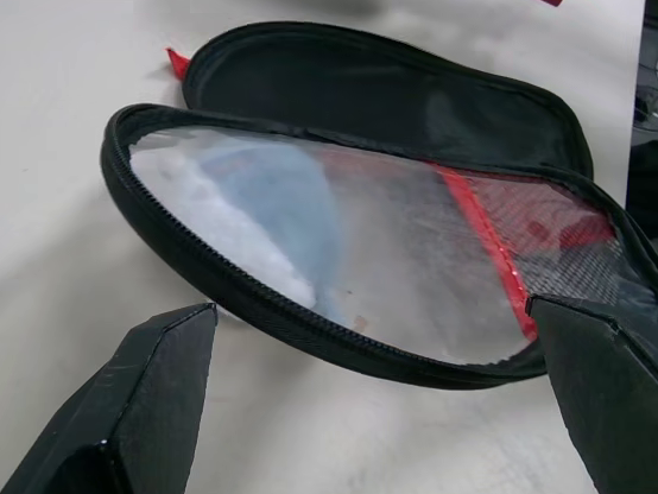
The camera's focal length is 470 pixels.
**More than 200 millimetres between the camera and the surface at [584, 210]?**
yes

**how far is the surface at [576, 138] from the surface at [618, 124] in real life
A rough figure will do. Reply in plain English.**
Straight-line distance, the surface at [618, 124] to the surface at [576, 138]: 66 millimetres.

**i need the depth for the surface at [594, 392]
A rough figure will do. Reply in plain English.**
The estimated depth of the surface at [594, 392] from the camera is 79 millimetres.

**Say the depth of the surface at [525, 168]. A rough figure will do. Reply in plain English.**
The z-distance from the camera to the surface at [525, 168] is 264 millimetres.

